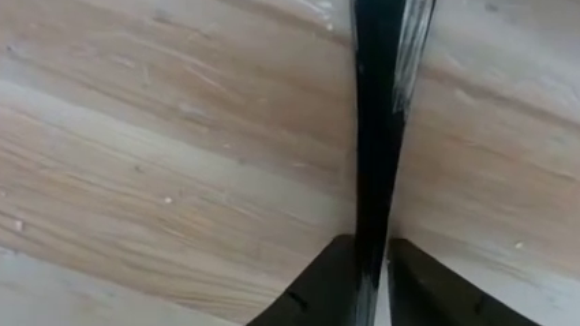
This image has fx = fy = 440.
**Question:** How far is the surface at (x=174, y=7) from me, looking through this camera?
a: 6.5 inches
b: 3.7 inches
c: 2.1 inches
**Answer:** b

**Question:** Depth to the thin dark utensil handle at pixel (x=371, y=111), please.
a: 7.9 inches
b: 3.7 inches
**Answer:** b

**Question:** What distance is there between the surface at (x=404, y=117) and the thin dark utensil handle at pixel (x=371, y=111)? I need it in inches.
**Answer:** 0.3 inches

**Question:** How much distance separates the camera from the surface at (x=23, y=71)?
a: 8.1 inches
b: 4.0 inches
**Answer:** b

